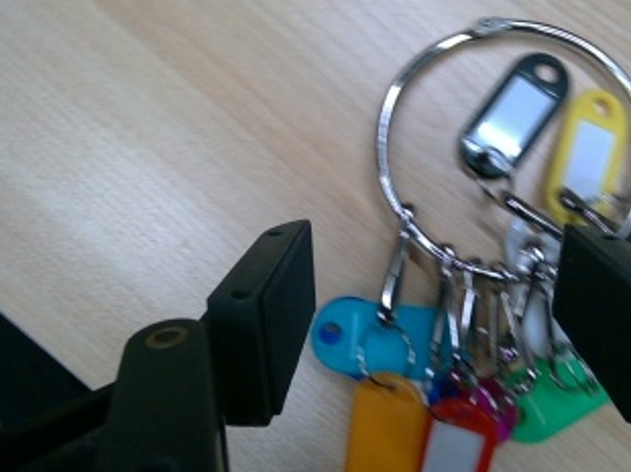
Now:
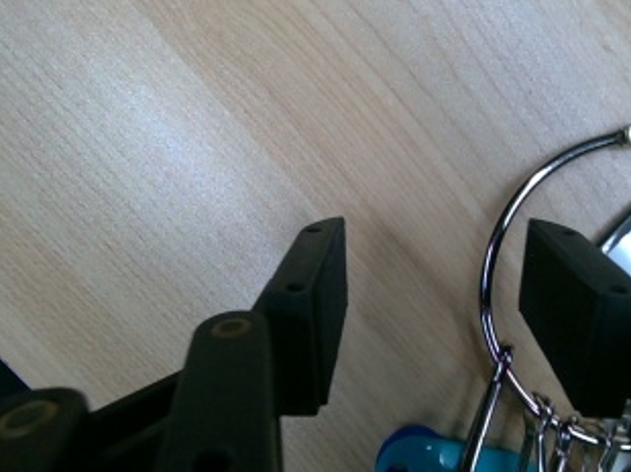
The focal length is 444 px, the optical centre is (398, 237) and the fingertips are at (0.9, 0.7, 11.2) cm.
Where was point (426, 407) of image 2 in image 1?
[353, 280]
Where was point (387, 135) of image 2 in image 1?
[289, 60]
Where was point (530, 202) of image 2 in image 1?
[411, 97]
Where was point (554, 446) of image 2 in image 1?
[460, 285]
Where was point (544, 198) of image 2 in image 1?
[424, 93]
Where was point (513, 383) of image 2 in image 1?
[419, 236]
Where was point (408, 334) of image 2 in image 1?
[328, 217]
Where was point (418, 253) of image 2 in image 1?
[327, 149]
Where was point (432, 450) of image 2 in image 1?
[360, 311]
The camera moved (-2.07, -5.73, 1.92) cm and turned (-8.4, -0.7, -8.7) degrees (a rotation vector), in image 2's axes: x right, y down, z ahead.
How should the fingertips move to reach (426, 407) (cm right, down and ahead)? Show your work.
In image 1: (353, 280)
Lens distortion: small
Corrected for the turn = (353, 280) rotated by (8.4, 0.7, 8.7) degrees = (358, 208)
Shift in y = 208 − 407 = -199 px
Pixels from centre = 208 − 237 = -29 px
Depth = (focal length × move down − pixels from centre × move ahead) ÷ shift = (444 × (-5.73) − (-29) × 1.92) ÷ (-199) = (-2544.12 − (-55.68)) ÷ (-199) = -2488.44 ÷ (-199) = 12.5 cm
Right of the camera = (x − centre x) × depth ÷ focal length = (426 − 398) × 12.5 ÷ 444 = 0.8 cm
Down from the camera = (y − centre y) × depth ÷ focal length = (407 − 237) × 12.5 ÷ 444 = 4.8 cm
From the fingertips = (right, down, depth) − fingertips = (0.8, 4.8, 12.5) − (0.9, 0.7, 11.2) = (-0.1, 4.1, 1.3) cm
If I closed now, would that point be between the fingertips? no
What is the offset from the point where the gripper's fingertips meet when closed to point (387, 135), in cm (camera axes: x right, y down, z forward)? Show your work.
In image 1: (289, 60)
Lens distortion: small
Corrected for the turn = (289, 60) rotated by (8.4, 0.7, 8.7) degrees = (322, -36)
Shift in y = -36 − 135 = -171 px
Pixels from centre = -36 − 237 = -273 px
Depth = (focal length × move down − pixels from centre × move ahead) ÷ shift = (444 × (-5.73) − (-273) × 1.92) ÷ (-171) = (-2544.12 − (-524.16)) ÷ (-171) = -2019.96 ÷ (-171) = 11.8 cm
Right of the camera = (x − centre x) × depth ÷ focal length = (387 − 398) × 11.8 ÷ 444 = -0.3 cm
Down from the camera = (y − centre y) × depth ÷ focal length = (135 − 237) × 11.8 ÷ 444 = -2.7 cm
From the fingertips = (right, down, depth) − fingertips = (-0.3, -2.7, 11.8) − (0.9, 0.7, 11.2) = (-1.2, -3.4, 0.6) cm
If I closed now, would that point be between the fingertips? no
